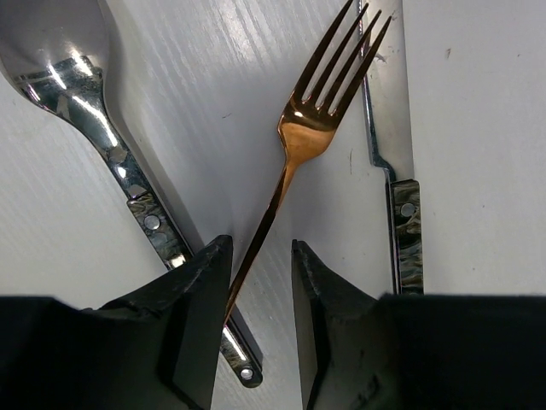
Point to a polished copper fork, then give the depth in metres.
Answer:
[299,137], 0.139 metres

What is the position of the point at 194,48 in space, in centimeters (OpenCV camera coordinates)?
(-3.1, -6.3, 13.0)

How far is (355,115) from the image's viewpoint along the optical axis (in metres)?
0.142

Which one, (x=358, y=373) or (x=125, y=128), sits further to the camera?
(x=125, y=128)

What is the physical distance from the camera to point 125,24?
0.415ft

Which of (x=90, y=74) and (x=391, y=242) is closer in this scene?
(x=90, y=74)

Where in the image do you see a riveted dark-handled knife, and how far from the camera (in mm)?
(407, 240), 153 mm

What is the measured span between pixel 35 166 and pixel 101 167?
0.028 meters

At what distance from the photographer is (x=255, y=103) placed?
13.8 cm

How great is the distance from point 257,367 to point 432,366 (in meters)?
0.159

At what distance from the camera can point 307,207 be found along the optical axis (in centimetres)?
15.3

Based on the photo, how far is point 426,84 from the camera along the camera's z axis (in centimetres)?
14.1

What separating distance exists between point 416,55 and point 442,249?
0.300 ft

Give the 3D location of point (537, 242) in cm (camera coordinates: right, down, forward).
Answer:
(13.3, 1.7, 16.7)

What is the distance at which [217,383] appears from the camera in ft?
0.604

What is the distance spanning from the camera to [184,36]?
12.9cm

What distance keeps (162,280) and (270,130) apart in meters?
0.078

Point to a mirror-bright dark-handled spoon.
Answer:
(60, 42)

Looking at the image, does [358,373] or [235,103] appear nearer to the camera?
[358,373]

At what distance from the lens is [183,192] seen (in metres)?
0.148
